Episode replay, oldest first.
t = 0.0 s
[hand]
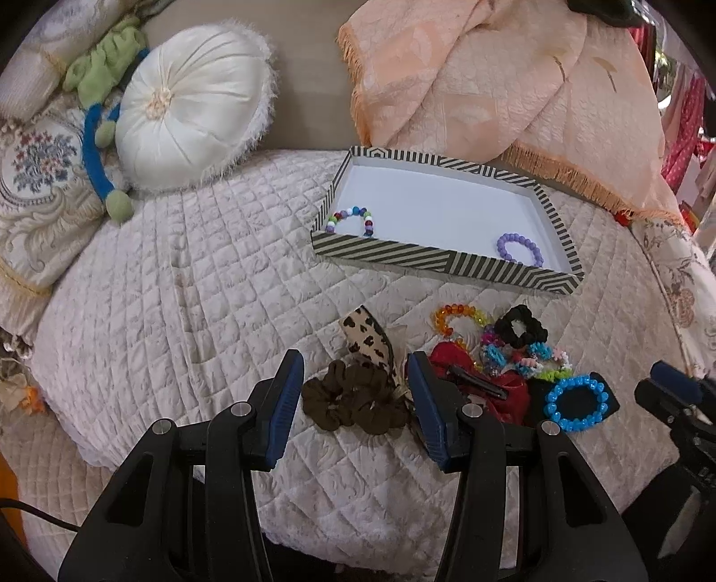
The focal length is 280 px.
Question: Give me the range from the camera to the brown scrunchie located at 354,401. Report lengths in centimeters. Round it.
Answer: 18 cm.

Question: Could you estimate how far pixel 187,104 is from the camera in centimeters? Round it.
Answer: 33 cm.

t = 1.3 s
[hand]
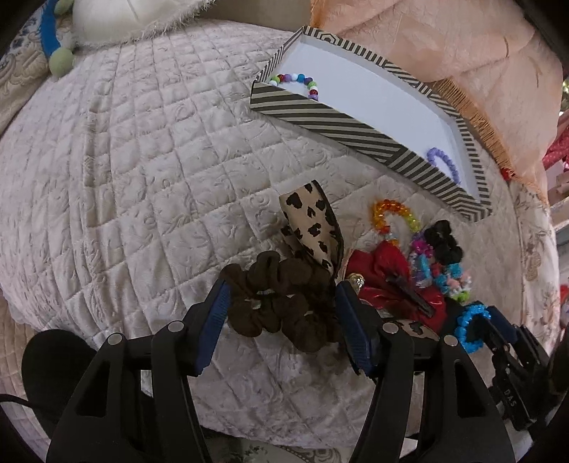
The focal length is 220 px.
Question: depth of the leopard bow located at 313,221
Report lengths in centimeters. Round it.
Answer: 12 cm.

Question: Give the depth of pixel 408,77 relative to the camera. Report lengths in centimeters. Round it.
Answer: 26 cm.

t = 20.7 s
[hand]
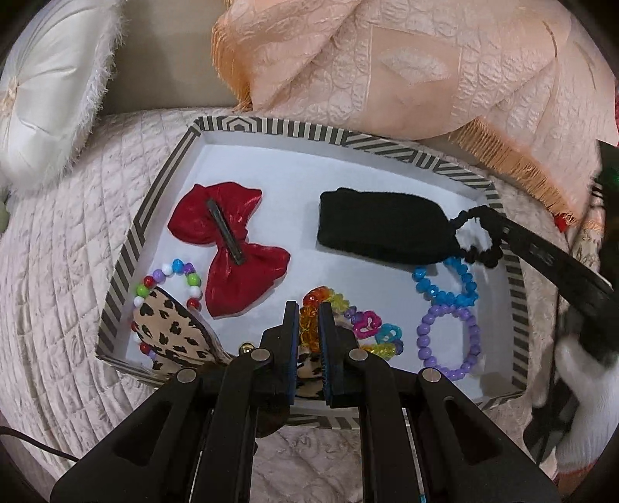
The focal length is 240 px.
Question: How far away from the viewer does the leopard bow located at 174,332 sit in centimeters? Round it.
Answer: 12 cm.

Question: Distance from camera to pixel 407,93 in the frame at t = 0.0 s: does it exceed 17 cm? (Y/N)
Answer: Y.

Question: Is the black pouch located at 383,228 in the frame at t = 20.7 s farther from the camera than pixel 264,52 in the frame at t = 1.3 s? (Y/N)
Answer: N.

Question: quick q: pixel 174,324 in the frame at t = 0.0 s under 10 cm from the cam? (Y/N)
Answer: N.

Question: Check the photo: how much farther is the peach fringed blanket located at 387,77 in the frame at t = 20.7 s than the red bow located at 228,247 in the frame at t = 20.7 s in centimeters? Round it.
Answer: 4 cm.

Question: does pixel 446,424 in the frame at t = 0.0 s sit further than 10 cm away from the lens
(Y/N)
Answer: N.

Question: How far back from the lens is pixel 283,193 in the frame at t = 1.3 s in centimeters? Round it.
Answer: 17 cm.

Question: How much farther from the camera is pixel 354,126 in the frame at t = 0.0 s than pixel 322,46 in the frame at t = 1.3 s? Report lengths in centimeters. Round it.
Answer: 23 cm.

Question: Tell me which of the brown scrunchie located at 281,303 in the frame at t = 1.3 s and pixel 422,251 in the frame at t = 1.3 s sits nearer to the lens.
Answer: The brown scrunchie located at 281,303 in the frame at t = 1.3 s.

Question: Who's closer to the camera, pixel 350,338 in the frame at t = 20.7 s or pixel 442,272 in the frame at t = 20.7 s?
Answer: Pixel 350,338 in the frame at t = 20.7 s.

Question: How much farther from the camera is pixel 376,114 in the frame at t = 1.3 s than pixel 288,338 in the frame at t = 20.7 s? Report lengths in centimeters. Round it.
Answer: 14 cm.

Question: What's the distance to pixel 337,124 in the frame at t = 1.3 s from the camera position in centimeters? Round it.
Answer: 18 cm.

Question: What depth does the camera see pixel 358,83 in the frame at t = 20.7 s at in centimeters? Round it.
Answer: 21 cm.

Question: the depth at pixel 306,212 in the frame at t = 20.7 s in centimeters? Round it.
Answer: 20 cm.

